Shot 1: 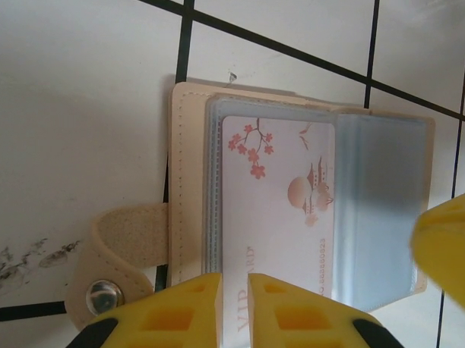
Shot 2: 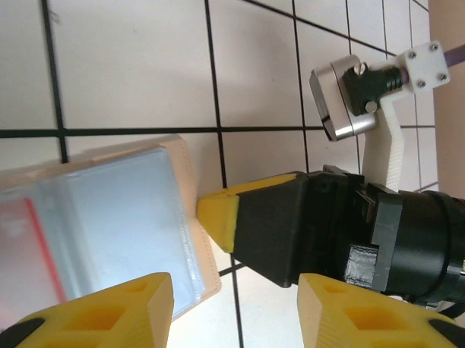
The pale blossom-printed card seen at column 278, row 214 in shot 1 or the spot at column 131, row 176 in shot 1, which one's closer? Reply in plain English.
The spot at column 131, row 176 in shot 1 is nearer.
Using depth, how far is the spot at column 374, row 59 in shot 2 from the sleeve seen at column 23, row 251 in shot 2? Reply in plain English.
Estimated: 40.7 cm.
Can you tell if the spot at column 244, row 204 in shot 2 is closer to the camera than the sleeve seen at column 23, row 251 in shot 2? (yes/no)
No
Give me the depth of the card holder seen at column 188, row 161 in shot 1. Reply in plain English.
It's about 10.3 cm away.
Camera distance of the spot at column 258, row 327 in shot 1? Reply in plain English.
It's roughly 6.1 cm from the lens.
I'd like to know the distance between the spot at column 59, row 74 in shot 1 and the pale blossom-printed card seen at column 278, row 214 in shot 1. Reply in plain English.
Roughly 8.7 cm in a straight line.
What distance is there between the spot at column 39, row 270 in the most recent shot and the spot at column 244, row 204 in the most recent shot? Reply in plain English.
Roughly 10.0 cm.
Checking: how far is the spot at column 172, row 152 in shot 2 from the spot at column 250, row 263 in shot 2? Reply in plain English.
Roughly 8.1 cm in a straight line.
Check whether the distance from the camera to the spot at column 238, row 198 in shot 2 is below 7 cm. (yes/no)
No
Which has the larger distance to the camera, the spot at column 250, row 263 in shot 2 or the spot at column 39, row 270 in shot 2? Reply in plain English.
The spot at column 250, row 263 in shot 2 is the more distant one.
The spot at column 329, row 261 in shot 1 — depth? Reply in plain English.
I'd estimate 13.3 cm.
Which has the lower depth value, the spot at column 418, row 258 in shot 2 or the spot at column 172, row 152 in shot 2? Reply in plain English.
The spot at column 418, row 258 in shot 2 is closer.
